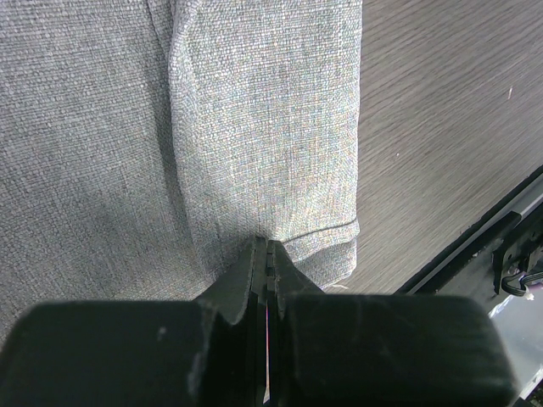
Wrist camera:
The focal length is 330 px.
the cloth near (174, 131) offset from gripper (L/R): left 3 centimeters
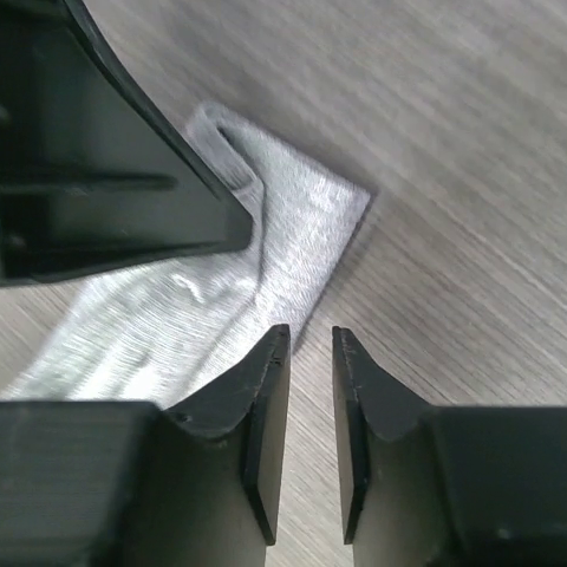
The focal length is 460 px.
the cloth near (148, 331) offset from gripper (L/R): left 7 centimeters
